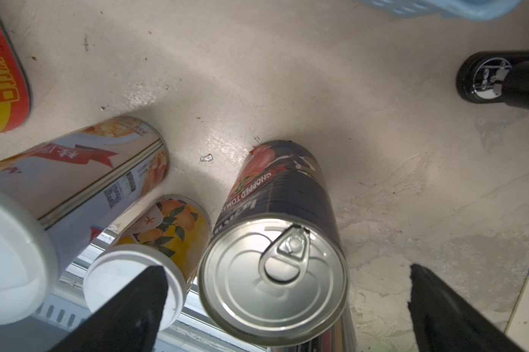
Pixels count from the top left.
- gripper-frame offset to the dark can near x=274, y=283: Left 0.7 centimetres, then down 2.7 centimetres, then forward 2.0 centimetres
